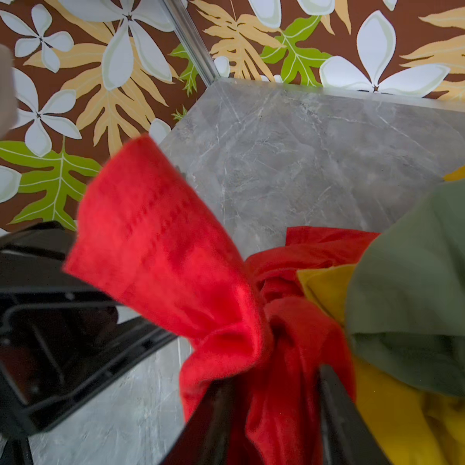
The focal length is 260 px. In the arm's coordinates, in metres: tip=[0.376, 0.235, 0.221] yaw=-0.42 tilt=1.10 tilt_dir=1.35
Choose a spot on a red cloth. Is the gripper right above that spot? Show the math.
Red cloth: at (154, 250)
Spot straight below the gripper: (268, 380)
Offset right in the image ~ -0.008 m
Offset up in the image ~ 0.023 m
Image right, in the arm's axes = (cos(yaw), sin(yaw)) = (cos(-0.42), sin(-0.42)) = (0.913, -0.408)
Image up, in the arm's axes = (-sin(yaw), cos(yaw)) = (0.408, 0.913)
Move = offset right * image right + offset up * image up = -0.008 * (0.913, -0.408) + 0.023 * (0.408, 0.913) = (0.002, 0.024) m
New position = tip + move = (0.376, 0.235) + (0.002, 0.024) = (0.378, 0.259) m
Distance to move = sqrt(0.002**2 + 0.024**2) = 0.024 m
Lined up (within 0.02 m)? 0.024 >= 0.02, so no
